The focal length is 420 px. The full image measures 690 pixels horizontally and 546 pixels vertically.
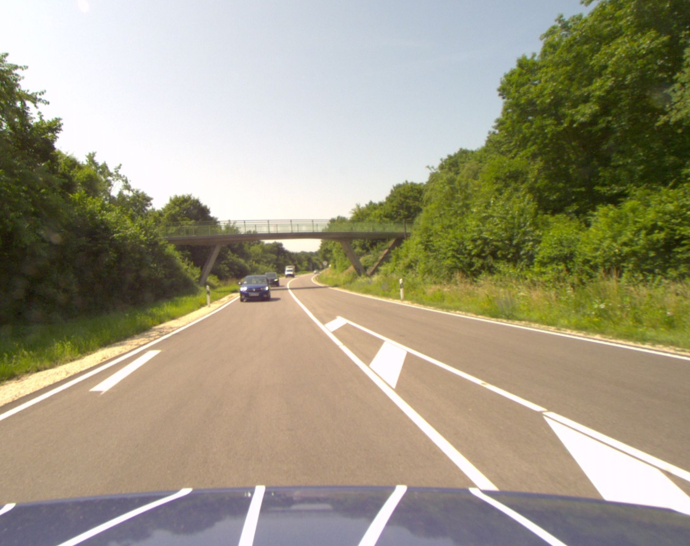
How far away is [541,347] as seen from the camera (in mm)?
9316

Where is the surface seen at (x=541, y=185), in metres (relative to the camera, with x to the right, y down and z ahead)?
(13.69, -6.35, 34.21)

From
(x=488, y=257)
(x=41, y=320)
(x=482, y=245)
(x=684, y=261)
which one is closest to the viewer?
(x=41, y=320)

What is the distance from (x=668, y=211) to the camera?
1533 centimetres

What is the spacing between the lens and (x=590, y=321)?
13.5m

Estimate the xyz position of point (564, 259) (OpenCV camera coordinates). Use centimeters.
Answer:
(809, -50, 1823)

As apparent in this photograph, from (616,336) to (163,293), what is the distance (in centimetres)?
2347

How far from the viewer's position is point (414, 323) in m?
13.3

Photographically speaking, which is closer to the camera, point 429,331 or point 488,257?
point 429,331

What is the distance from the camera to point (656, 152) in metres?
27.7

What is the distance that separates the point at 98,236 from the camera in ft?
56.5

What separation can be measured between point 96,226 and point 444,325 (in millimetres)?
15038

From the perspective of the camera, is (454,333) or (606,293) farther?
(606,293)

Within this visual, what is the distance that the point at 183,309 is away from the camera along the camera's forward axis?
17400 millimetres

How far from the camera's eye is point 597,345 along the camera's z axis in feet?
31.5

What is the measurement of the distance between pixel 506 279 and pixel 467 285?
1.63 m

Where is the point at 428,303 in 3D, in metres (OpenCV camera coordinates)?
(3.36, 1.37, 19.53)

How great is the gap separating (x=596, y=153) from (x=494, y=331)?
31907 millimetres

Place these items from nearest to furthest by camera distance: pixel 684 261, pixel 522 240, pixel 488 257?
pixel 684 261
pixel 522 240
pixel 488 257

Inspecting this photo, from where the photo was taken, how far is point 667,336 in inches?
388

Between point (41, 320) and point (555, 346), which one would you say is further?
point (41, 320)

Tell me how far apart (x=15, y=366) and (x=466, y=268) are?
21.9 metres

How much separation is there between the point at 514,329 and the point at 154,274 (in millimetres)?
20692
